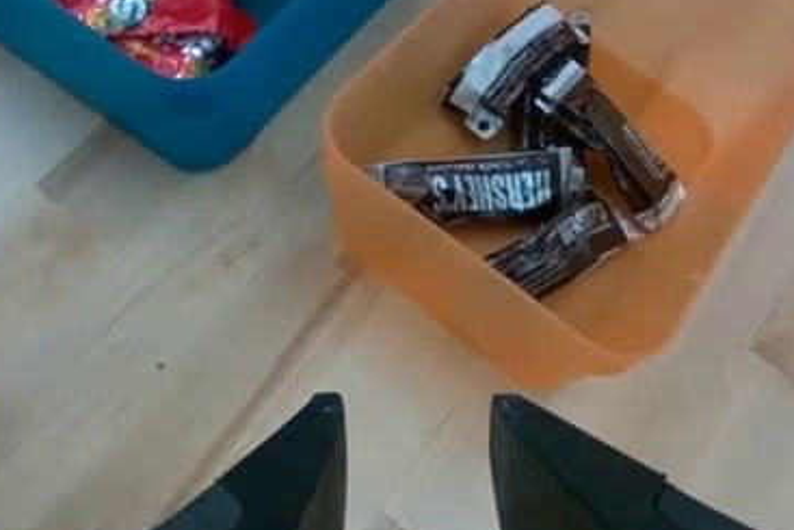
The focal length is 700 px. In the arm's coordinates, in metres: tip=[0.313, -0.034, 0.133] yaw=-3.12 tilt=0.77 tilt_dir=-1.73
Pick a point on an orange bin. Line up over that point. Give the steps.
Orange bin: pixel (743, 55)
Spot straight below the gripper: (316, 520)
Offset right in the picture: about 0.175 m
Offset up in the picture: about 0.188 m
Picture right, in the arm's axes = (cos(yaw), sin(yaw)) = (cos(-3.12), sin(-3.12)) = (-1.000, -0.022)
Picture up, in the arm's axes = (-sin(yaw), cos(yaw)) = (0.022, -1.000)
Move = offset right * picture right + offset up * picture up = 0.175 * (-1.000, -0.022) + 0.188 * (0.022, -1.000) = (-0.171, -0.192) m
Target = tip + move = (0.313, -0.034) + (-0.171, -0.192) = (0.142, -0.226) m
Length of the move = sqrt((-0.171)^2 + (-0.192)^2) = 0.257 m
Lined up to begin with (within 0.02 m)? 0.257 >= 0.02, so no
